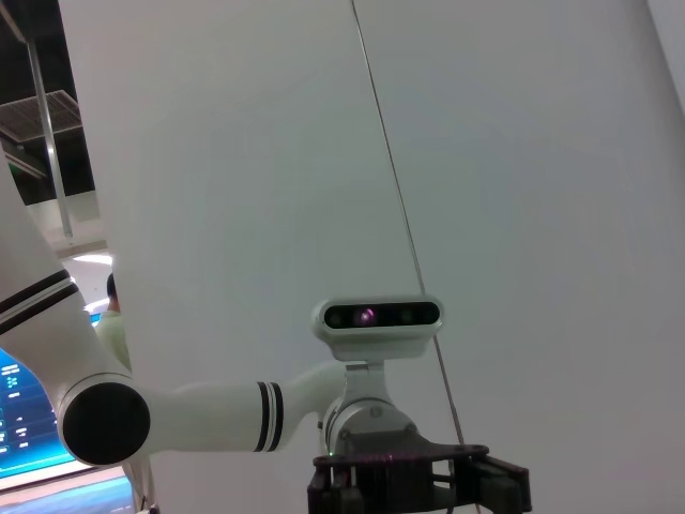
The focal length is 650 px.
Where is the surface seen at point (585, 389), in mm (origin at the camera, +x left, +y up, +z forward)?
(-277, -153, 767)

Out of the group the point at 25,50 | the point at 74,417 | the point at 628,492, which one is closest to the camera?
the point at 74,417

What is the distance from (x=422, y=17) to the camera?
851 millimetres

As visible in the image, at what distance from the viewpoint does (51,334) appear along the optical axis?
47.1 centimetres

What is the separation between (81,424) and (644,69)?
0.759 meters

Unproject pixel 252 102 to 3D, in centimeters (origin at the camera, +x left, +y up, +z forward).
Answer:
(12.6, 20.1, 83.3)

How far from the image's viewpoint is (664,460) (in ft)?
2.462

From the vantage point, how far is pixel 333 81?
0.837 metres

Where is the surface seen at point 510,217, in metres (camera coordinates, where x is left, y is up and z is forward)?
(-0.197, 0.051, 0.802)

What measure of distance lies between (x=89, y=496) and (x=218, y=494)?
3000 mm

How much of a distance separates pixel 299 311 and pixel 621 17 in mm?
556

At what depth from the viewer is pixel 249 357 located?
0.775 meters

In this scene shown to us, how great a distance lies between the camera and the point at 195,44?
849 mm

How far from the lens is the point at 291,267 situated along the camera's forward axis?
794mm

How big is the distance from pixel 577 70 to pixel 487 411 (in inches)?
17.46

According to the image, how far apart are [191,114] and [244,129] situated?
71mm

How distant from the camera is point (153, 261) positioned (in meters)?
0.797

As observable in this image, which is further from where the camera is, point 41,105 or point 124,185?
point 41,105

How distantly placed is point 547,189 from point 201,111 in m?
0.446

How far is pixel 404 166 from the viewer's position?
816mm

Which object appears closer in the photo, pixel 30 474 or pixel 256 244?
pixel 256 244

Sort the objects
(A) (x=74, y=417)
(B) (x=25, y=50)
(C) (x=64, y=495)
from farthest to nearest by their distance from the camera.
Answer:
(C) (x=64, y=495)
(B) (x=25, y=50)
(A) (x=74, y=417)

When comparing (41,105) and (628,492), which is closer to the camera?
(628,492)
